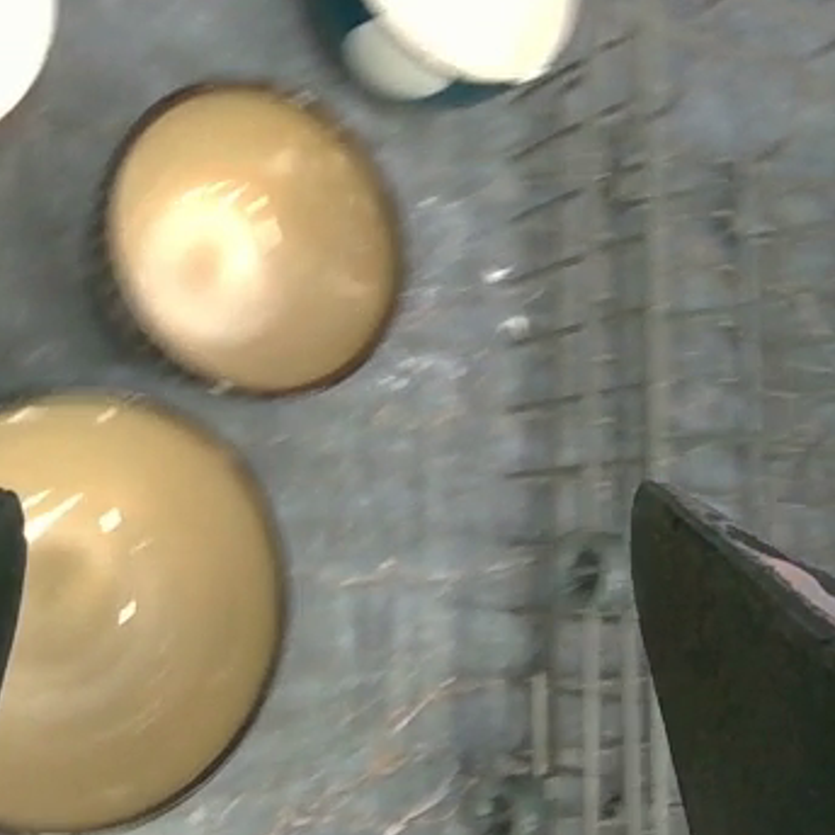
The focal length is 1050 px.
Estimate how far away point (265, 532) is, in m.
0.334
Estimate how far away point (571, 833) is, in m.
0.453
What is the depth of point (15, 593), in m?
0.145
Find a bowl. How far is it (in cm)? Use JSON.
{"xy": [151, 605], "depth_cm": 35.8}
